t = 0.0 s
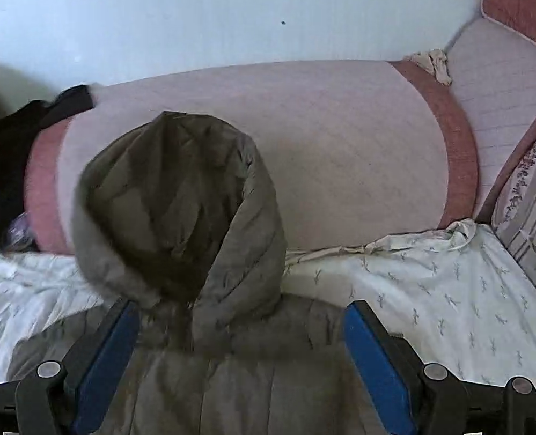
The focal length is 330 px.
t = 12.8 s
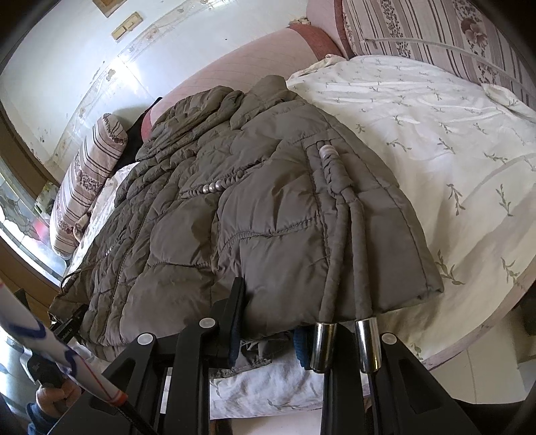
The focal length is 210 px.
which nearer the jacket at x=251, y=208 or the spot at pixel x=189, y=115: the jacket at x=251, y=208
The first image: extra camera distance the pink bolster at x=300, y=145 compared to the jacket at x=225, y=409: 17.1 centimetres
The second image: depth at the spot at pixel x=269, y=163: 16.3 centimetres
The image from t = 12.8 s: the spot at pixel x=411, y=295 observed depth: 6.4 centimetres
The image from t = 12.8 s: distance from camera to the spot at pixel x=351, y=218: 9.7 centimetres
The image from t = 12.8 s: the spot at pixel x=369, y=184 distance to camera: 10.5 centimetres
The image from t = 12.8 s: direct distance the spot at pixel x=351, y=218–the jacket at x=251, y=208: 6.9 centimetres
